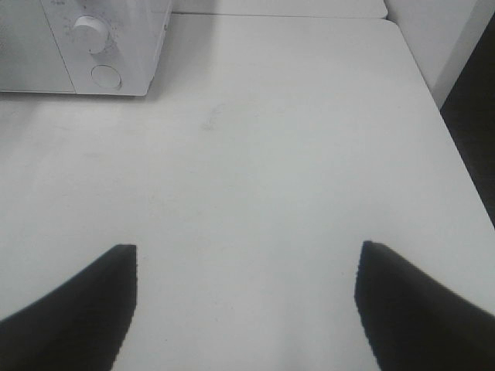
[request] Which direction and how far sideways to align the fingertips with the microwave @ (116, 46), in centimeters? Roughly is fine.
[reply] 15 centimeters to the left, roughly.
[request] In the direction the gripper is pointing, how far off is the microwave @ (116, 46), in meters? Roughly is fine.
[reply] Approximately 0.38 meters.
